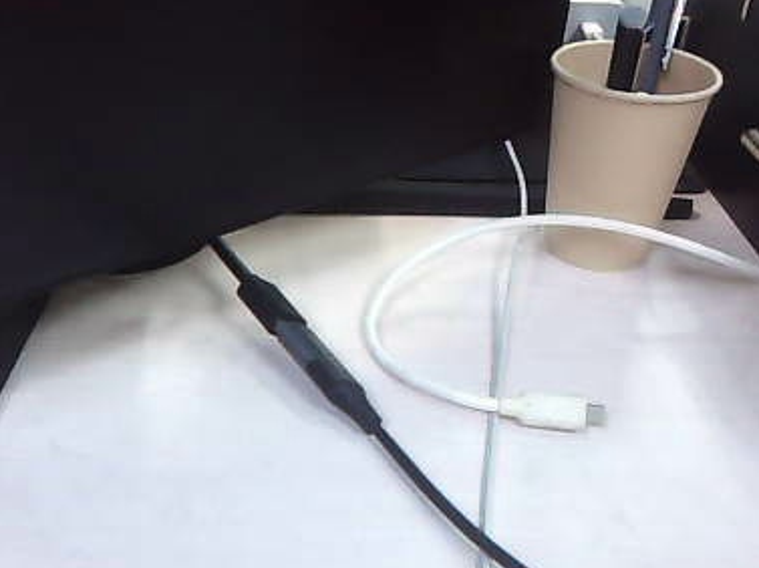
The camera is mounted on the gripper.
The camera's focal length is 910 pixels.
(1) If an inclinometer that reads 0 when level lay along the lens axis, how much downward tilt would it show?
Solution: approx. 32°
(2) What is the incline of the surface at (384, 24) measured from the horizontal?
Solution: approx. 87°
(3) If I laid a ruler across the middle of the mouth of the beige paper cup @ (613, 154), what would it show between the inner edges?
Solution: approx. 6.3 centimeters
